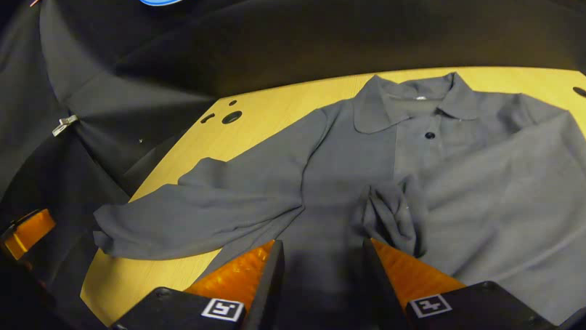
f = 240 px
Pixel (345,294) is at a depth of 17.4 centimeters.
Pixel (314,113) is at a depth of 41.7 centimeters.
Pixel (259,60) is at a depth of 49.3 centimeters.
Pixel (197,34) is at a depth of 42.3 centimeters.
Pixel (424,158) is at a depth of 26.3 centimeters.
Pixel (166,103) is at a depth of 60.1 centimeters.
